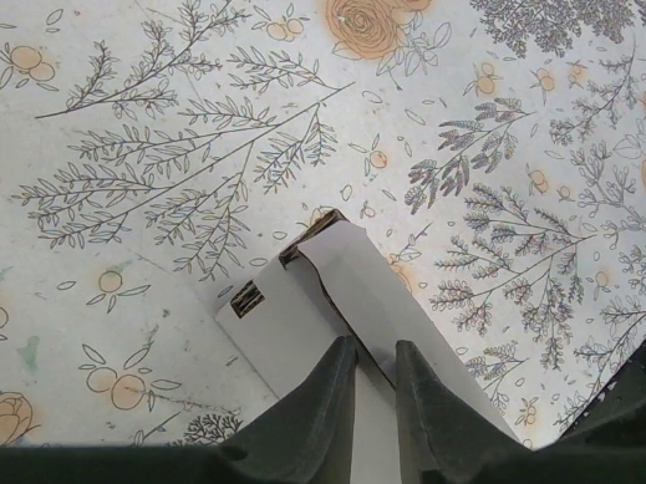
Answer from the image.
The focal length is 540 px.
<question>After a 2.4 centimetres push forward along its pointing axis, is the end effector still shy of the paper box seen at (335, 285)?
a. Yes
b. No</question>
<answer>b.</answer>
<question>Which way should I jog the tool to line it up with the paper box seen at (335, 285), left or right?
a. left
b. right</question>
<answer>a.</answer>
